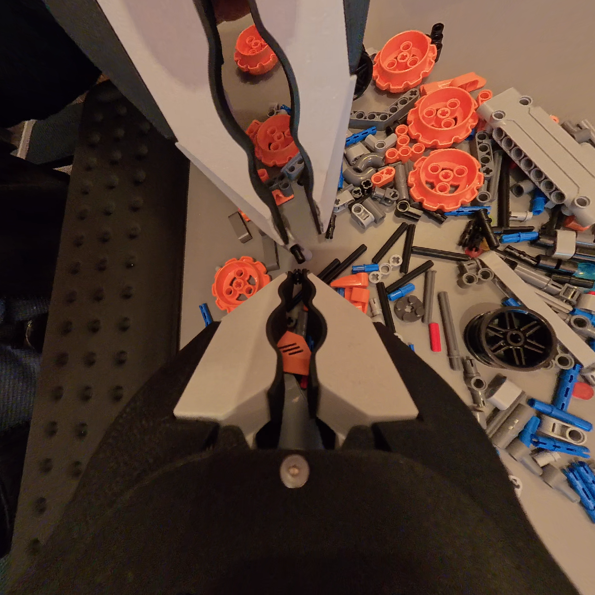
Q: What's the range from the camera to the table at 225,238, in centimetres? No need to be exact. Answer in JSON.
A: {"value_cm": 19}
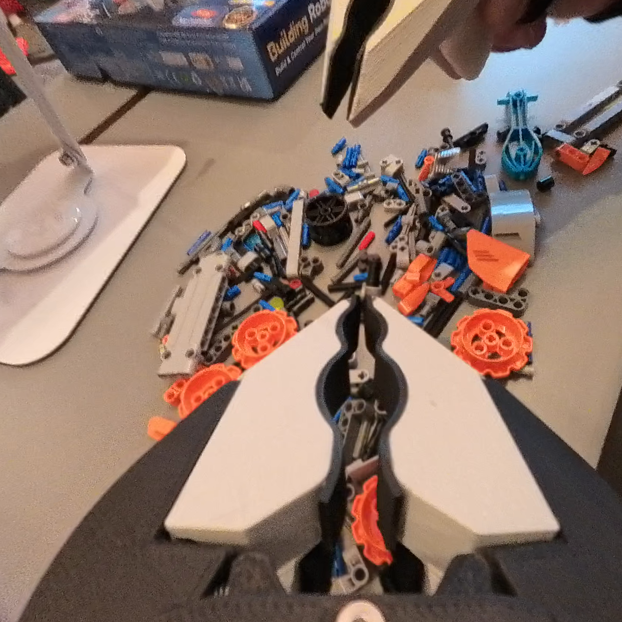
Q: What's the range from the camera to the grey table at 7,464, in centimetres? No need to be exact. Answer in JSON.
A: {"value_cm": 26}
